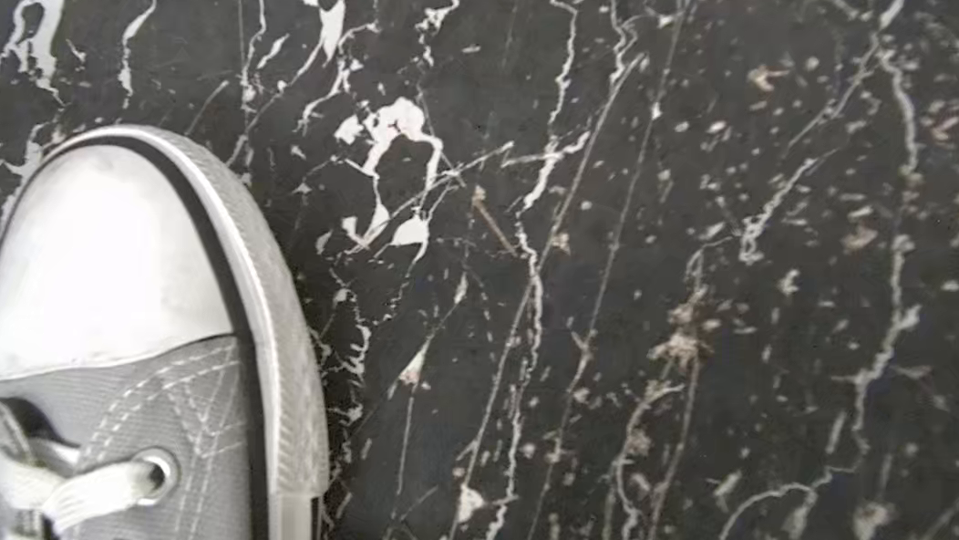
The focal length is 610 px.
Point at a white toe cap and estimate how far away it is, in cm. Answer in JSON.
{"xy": [104, 289], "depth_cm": 13.0}
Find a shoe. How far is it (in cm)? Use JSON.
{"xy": [146, 410], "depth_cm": 12.0}
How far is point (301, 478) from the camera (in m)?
0.133
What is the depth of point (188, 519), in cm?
11.6
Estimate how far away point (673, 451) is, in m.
0.137
